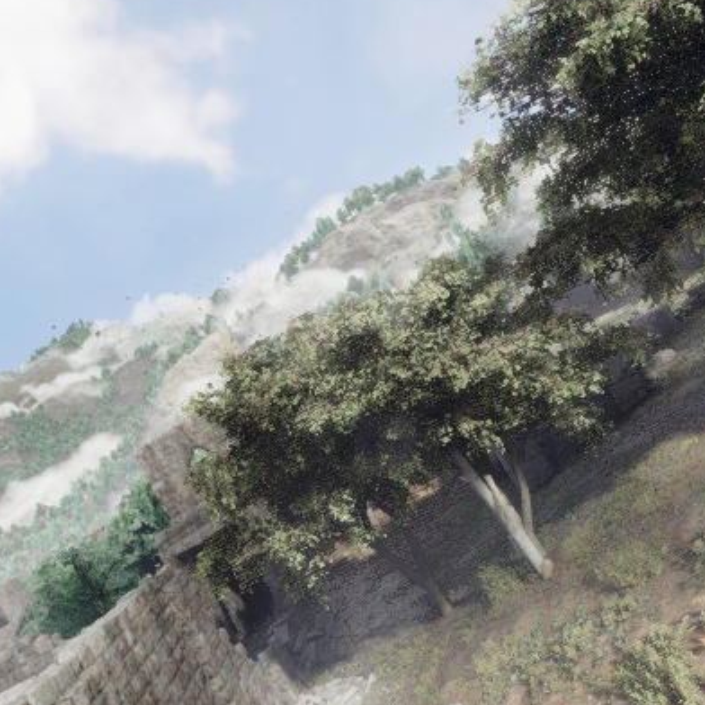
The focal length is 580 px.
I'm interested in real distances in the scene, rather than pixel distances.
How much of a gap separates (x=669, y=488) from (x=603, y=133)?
8.84 meters

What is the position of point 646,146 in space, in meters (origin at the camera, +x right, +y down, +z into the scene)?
(6.82, -4.79, 14.56)

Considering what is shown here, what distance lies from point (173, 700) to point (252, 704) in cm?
361

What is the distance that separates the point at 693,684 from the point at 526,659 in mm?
3942

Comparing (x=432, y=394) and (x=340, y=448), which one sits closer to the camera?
(x=432, y=394)

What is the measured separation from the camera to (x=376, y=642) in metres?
18.5

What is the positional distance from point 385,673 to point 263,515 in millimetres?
13146

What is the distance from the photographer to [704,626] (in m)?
9.68

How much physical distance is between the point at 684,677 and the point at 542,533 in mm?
8020

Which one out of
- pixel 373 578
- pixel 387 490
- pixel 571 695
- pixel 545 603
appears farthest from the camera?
pixel 373 578

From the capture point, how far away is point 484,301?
1438 cm

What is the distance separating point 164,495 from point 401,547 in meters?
12.7

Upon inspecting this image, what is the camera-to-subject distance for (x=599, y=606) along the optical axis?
40.5 feet

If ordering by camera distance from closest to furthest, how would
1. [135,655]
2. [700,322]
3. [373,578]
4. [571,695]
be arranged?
[571,695] < [135,655] < [373,578] < [700,322]

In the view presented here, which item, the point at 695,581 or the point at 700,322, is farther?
the point at 700,322

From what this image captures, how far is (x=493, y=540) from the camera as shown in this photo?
809 inches

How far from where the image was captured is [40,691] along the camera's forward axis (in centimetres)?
840

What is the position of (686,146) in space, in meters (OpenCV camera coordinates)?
(6.81, -4.21, 12.87)

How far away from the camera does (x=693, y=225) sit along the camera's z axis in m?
13.7

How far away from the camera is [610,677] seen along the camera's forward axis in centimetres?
1025

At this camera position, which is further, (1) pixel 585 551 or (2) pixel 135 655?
(1) pixel 585 551

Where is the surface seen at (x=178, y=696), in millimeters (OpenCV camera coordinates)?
(-3933, 7763, 12253)

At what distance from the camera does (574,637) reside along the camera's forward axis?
11818mm
